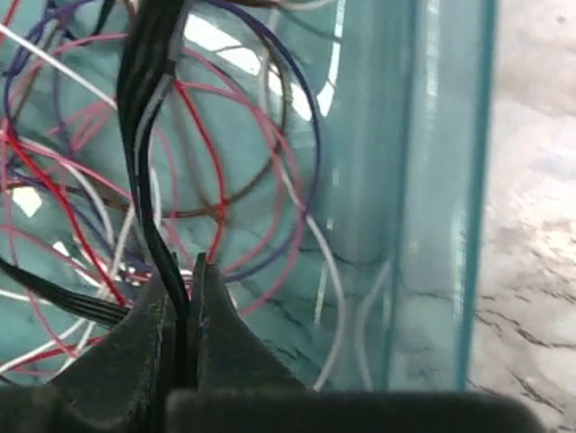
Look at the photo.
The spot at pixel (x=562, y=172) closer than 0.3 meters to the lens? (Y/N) Y.
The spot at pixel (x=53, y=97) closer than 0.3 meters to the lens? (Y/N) Y.
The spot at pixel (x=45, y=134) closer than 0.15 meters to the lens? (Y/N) N.
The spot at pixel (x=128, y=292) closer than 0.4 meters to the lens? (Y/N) Y.
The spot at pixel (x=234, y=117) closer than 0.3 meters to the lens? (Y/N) Y.
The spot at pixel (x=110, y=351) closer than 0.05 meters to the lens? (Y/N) N.
